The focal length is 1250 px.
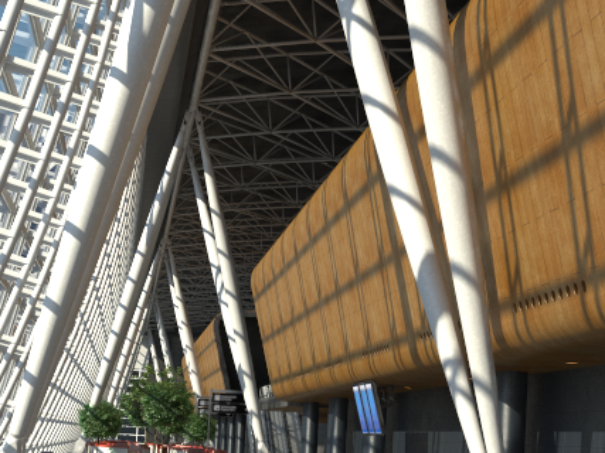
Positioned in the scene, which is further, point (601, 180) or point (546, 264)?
point (546, 264)

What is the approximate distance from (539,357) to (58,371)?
18.9 meters

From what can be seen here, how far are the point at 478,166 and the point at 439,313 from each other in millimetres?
2890

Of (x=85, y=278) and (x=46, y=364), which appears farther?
(x=85, y=278)

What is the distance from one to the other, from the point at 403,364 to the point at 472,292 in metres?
7.33

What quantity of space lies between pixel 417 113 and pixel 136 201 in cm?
3171

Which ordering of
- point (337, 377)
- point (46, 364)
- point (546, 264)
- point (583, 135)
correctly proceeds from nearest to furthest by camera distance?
point (583, 135) → point (546, 264) → point (46, 364) → point (337, 377)

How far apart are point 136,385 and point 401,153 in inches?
1278

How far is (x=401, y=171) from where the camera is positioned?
21.5 m

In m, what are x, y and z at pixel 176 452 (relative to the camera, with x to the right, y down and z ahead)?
(-5.17, 9.28, 50.74)

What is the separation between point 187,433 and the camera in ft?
197

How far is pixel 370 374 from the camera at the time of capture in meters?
29.4

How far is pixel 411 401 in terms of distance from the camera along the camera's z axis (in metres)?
32.6

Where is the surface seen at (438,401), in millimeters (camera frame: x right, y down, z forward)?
(3238, 4168, 29882)

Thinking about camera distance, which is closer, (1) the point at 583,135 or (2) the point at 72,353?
(1) the point at 583,135

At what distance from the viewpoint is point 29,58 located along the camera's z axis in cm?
1925

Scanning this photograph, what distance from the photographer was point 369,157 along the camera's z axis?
25.7 m

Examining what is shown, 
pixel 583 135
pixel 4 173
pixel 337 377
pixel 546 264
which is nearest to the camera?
pixel 4 173

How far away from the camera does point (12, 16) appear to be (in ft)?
37.7

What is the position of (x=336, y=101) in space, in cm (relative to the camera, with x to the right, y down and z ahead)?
(153, -579, 6077)

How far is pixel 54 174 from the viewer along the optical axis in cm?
2689

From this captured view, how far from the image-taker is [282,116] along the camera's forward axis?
206 feet

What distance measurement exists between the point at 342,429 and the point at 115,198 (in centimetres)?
2108
